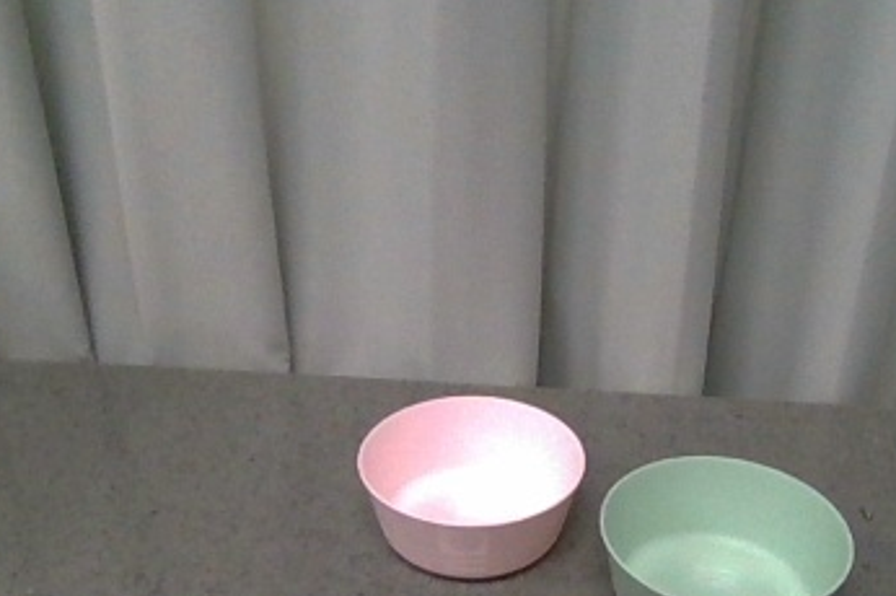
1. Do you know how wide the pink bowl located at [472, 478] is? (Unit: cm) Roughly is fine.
11 centimetres or so.
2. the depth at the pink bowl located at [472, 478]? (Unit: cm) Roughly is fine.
It's 60 centimetres away.
